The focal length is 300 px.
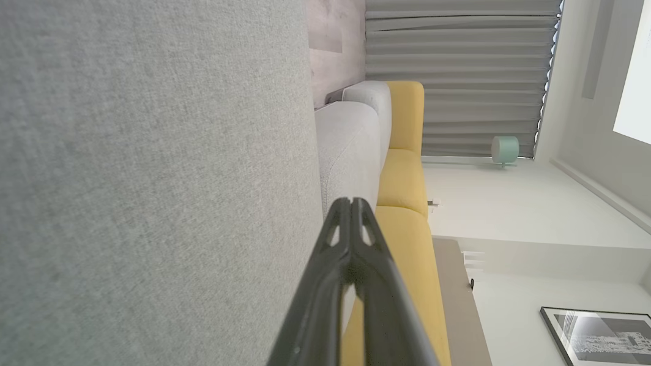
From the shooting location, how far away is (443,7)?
3.055 metres

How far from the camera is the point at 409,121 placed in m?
2.731

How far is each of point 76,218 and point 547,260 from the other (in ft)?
7.735

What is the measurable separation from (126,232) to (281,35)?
8.91 inches

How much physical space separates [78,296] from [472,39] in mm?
3776

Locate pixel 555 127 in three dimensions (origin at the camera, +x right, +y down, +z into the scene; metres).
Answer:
(2.585, -0.627, 3.118)

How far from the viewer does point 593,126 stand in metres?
2.631

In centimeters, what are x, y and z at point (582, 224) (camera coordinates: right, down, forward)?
(182.8, 30.0, 194.7)

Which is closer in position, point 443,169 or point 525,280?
point 525,280

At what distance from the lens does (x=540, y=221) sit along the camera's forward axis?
2031 millimetres

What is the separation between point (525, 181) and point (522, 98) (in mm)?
1050

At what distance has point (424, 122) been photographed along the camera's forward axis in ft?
11.515

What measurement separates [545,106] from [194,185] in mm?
3938

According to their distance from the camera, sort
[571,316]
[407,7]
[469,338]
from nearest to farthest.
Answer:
[469,338], [571,316], [407,7]

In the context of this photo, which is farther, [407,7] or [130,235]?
[407,7]

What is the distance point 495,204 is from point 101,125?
266.3cm

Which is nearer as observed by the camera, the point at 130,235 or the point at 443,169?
the point at 130,235

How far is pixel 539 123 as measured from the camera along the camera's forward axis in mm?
3190

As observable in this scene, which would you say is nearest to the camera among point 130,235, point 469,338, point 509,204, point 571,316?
point 130,235

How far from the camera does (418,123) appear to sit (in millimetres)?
2740

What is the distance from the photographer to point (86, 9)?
0.113 m

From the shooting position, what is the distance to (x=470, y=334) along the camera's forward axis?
1.240m

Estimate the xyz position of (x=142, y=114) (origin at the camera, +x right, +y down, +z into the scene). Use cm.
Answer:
(-8.1, -3.1, 13.7)
